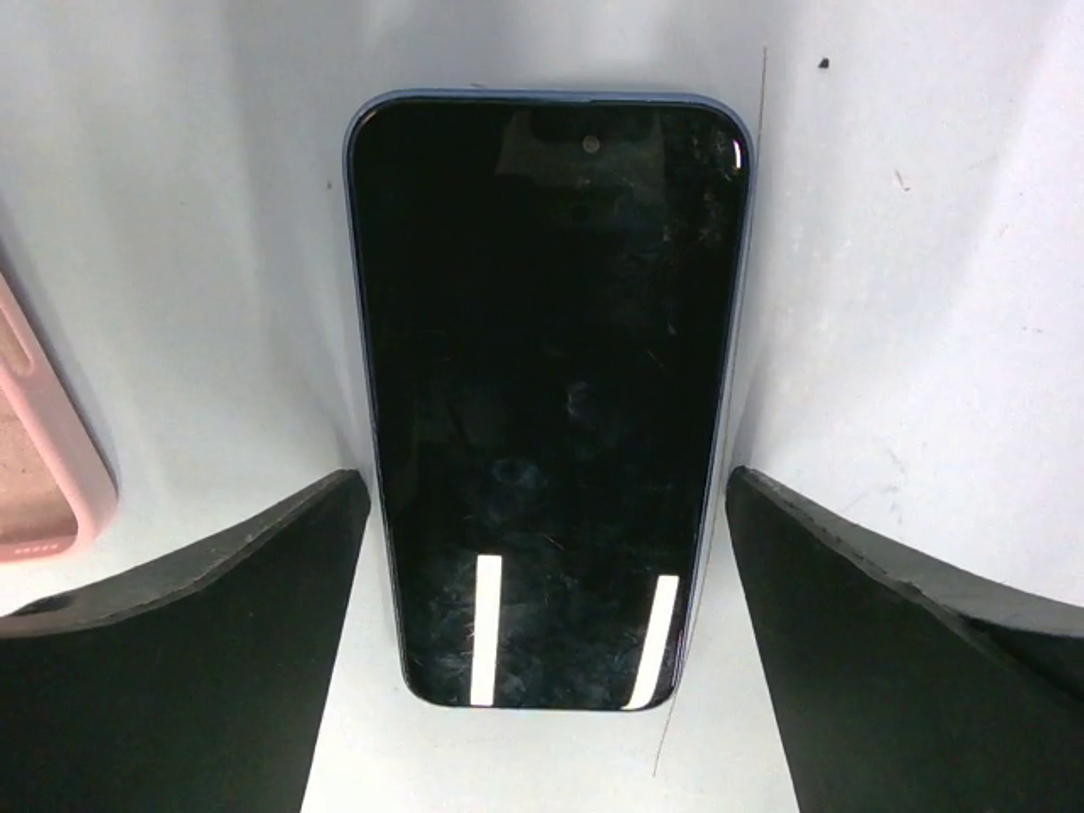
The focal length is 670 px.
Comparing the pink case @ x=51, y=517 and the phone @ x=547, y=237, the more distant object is the pink case.
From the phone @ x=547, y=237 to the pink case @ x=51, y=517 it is 5.4 inches.
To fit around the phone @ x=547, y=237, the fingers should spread 2.9 inches.
